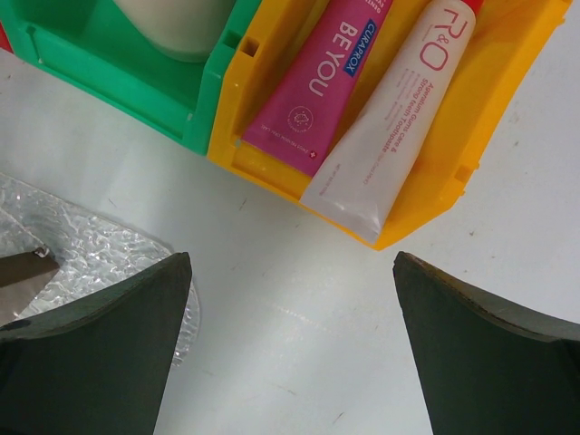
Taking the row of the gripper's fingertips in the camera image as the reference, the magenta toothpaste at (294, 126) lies above it.
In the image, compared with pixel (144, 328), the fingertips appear higher.
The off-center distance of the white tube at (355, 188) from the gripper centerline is 3.4 centimeters to the right.
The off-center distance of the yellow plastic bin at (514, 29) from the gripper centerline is 10.7 centimeters to the right.
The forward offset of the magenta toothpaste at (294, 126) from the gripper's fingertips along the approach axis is 7.7 centimeters.
